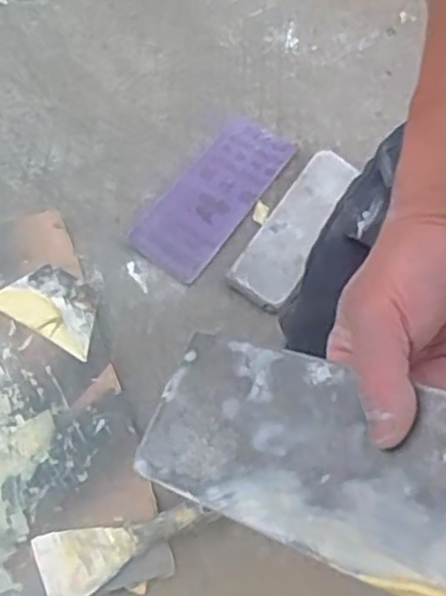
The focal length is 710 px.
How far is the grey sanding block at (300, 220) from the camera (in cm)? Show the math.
Edges: (347, 161), (247, 298)
Actual span ≈ 21.9 cm
Span in pixels = √((347 - 247)² + (298 - 161)²) = 170 px
Distance = focal length × actual span / span in pixels = 710 × 21.9 / 170 = 91.5 cm
